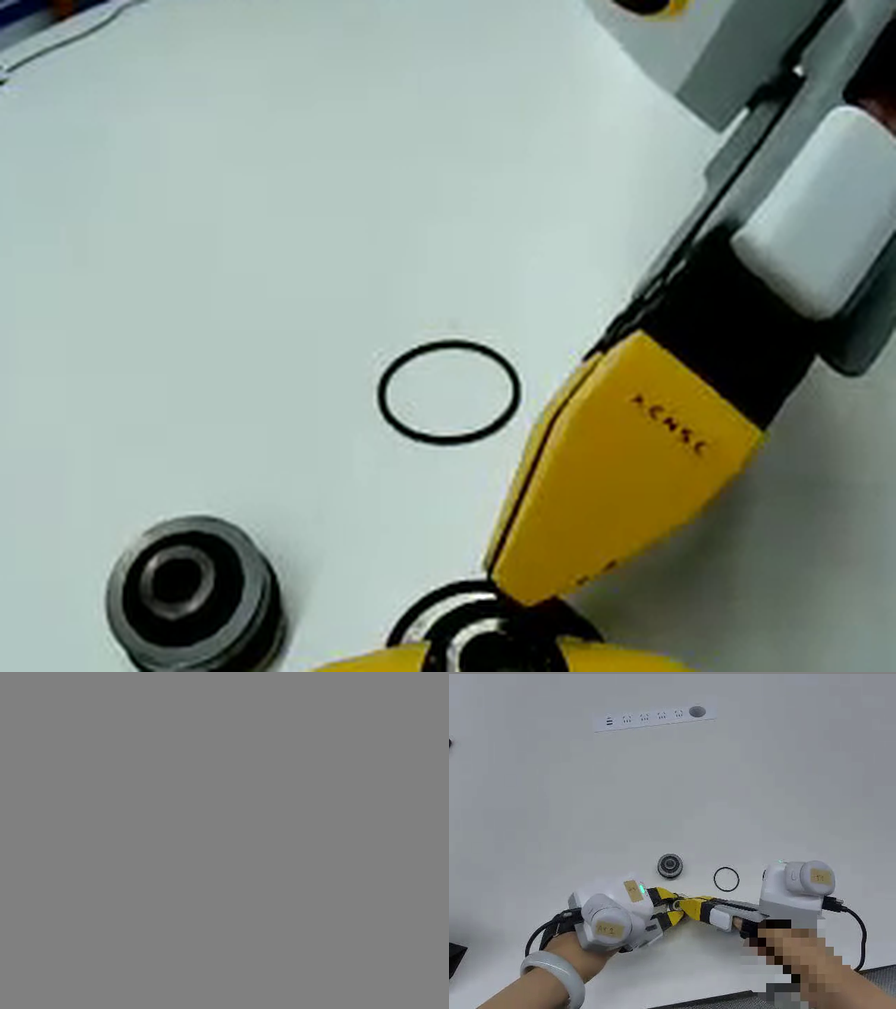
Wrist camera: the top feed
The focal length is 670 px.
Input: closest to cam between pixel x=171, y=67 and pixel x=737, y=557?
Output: pixel x=737, y=557
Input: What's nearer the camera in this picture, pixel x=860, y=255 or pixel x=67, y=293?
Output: pixel x=860, y=255
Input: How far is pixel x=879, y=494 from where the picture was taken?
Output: 159 millimeters
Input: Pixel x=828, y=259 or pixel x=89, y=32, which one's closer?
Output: pixel x=828, y=259
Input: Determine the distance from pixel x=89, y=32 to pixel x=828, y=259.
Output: 1057 millimeters
